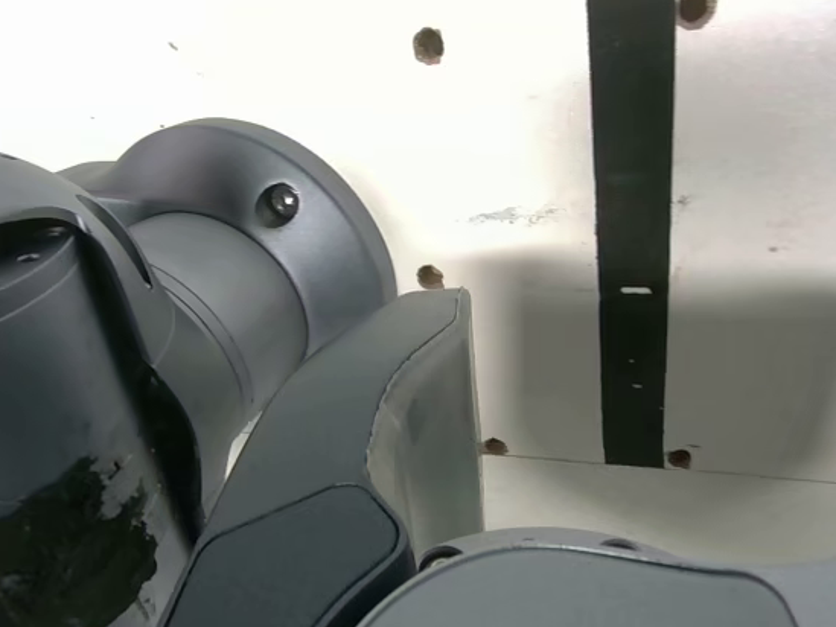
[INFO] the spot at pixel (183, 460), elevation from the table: 8.3 cm
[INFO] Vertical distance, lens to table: 16.2 cm
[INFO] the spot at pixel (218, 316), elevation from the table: 5.3 cm
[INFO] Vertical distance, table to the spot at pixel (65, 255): 8.5 cm
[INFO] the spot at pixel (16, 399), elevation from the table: 10.6 cm
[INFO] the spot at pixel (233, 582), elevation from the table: 13.0 cm
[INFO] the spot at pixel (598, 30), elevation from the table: 0.0 cm
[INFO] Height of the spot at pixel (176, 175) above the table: 1.9 cm
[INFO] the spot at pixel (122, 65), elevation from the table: 0.0 cm
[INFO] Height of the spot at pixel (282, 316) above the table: 3.3 cm
